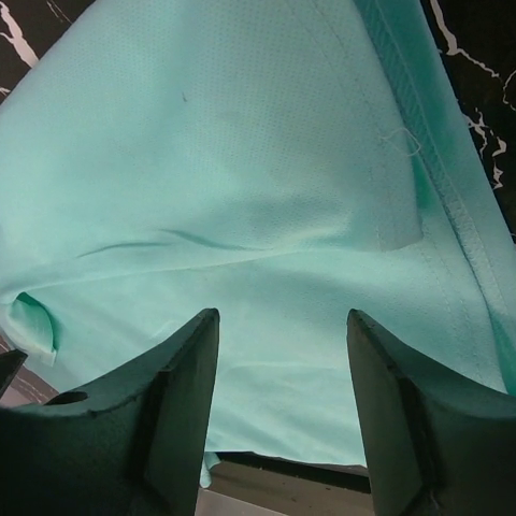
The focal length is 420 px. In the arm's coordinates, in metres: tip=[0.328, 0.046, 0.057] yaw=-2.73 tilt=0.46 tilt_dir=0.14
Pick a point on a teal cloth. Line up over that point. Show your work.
Teal cloth: at (264, 161)
Spot straight below the gripper: (325, 246)
Offset right in the image ≈ -0.028 m
Offset up in the image ≈ 0.033 m
Image right, in the arm's axes = (cos(yaw), sin(yaw)) = (cos(-2.73), sin(-2.73)) = (-0.916, -0.400)
Image up, in the arm's axes = (-sin(yaw), cos(yaw)) = (0.400, -0.916)
Move = offset right × image right + offset up × image up = -0.028 × (-0.916, -0.400) + 0.033 × (0.400, -0.916) = (0.039, -0.019) m
Goal = tip + move = (0.328, 0.046) + (0.039, -0.019) = (0.367, 0.027) m
Length of the move = √(0.039² + (-0.019)²) = 0.043 m
Lined up already (within 0.02 m)? 0.043 ≥ 0.02, so no
